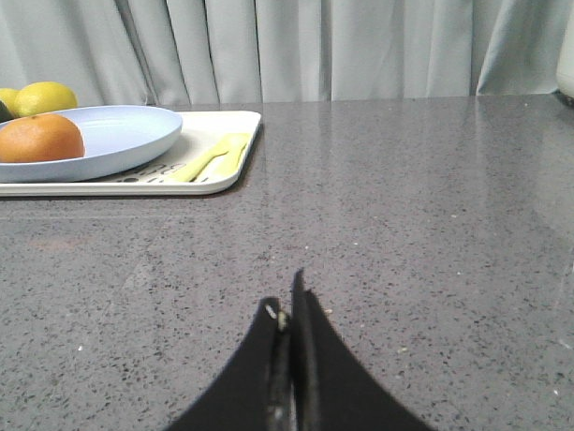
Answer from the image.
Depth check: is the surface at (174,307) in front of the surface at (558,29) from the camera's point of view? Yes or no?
Yes.
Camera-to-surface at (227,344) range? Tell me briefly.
23.6 cm from the camera.
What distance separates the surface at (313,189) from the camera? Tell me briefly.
Maybe 41.1 cm.
